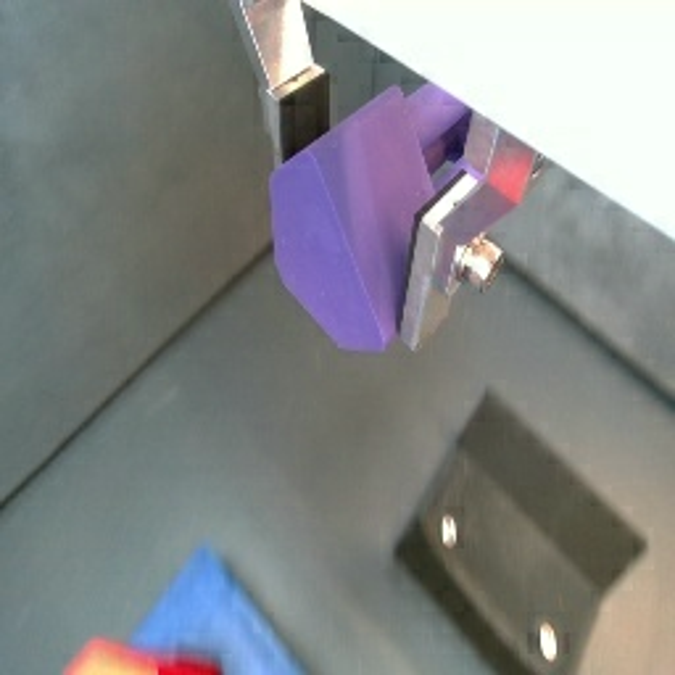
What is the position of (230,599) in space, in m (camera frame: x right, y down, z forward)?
(-0.054, 0.106, 0.222)

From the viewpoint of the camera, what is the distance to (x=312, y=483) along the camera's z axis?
299 mm

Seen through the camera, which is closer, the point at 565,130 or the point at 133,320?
the point at 565,130

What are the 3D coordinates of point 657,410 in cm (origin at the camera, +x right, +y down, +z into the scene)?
(27.0, 4.3, 33.6)

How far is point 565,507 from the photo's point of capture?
277mm

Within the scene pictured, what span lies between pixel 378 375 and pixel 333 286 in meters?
0.195

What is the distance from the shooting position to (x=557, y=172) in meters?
0.357

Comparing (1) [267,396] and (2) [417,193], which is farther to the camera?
(1) [267,396]

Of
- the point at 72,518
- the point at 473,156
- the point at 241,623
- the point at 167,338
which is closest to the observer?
the point at 473,156

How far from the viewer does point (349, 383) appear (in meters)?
0.331

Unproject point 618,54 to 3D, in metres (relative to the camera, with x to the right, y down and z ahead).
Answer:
(0.040, -0.030, 0.057)

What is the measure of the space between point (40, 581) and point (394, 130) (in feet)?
0.975

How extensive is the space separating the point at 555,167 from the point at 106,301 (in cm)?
37.6

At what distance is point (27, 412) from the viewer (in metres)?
0.280

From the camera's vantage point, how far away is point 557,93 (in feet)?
0.209

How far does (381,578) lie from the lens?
276 mm

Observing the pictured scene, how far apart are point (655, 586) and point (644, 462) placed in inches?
2.73

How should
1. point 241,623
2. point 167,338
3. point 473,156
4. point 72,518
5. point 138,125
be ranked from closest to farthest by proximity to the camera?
point 473,156 < point 241,623 < point 72,518 < point 138,125 < point 167,338

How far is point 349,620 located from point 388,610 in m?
0.027

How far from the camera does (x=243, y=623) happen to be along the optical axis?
0.716 feet

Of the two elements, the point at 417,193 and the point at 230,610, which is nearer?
the point at 417,193

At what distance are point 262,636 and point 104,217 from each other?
236 mm

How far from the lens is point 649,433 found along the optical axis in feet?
1.074
